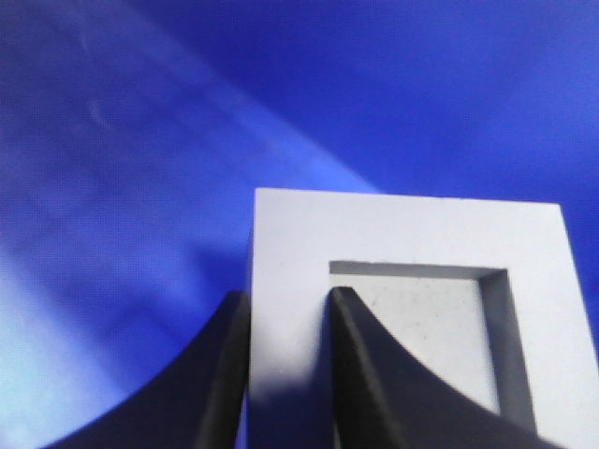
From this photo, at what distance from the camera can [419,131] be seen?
10.75 inches

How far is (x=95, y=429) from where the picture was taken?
6.2 centimetres

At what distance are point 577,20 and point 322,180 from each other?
0.559 ft

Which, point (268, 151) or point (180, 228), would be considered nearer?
point (180, 228)

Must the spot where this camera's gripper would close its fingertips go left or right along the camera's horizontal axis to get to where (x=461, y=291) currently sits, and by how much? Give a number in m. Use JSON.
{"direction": "right", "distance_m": 0.050}

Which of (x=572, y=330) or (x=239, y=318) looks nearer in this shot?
(x=239, y=318)

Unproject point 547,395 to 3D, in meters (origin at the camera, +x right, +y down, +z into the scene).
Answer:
(0.065, 0.048, 0.117)

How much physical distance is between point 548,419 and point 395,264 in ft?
0.172

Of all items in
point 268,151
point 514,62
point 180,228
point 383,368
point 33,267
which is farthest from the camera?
point 268,151

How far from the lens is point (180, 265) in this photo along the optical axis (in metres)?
0.264

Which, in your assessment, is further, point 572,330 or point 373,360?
point 572,330

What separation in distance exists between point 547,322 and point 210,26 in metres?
0.285

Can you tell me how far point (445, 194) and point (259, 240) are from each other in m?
0.195

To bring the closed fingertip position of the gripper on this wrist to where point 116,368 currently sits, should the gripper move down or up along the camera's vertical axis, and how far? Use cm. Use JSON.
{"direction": "down", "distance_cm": 4.9}

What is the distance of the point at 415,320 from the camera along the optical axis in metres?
0.131

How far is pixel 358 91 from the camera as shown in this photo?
0.282 metres

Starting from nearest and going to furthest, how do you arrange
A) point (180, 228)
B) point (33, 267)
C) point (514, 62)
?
point (514, 62), point (33, 267), point (180, 228)

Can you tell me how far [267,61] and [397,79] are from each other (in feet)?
0.311

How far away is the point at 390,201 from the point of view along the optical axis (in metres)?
0.133

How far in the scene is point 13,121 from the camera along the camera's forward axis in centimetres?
29.4

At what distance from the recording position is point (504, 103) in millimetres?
234

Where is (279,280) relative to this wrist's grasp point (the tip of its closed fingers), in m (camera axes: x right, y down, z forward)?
(-0.003, -0.010, -0.002)

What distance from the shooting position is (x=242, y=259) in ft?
0.900

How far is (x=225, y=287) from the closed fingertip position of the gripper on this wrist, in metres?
0.146

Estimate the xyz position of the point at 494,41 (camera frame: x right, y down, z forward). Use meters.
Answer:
(0.097, -0.077, 0.220)

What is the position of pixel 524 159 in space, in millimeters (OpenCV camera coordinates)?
(124, -23, 245)

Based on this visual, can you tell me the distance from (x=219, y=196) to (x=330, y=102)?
95 millimetres
